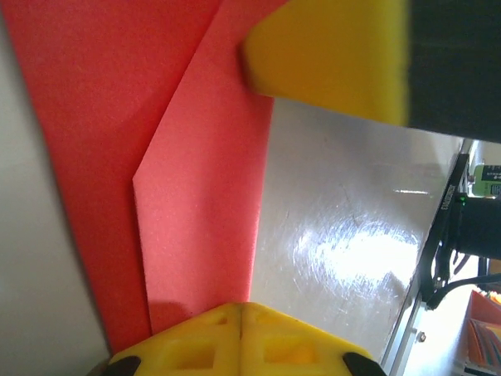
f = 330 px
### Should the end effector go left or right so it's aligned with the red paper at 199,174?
left

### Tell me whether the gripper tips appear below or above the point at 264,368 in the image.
above

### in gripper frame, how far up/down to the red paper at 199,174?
4.2 cm up

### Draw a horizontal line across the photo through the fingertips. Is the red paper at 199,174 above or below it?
above

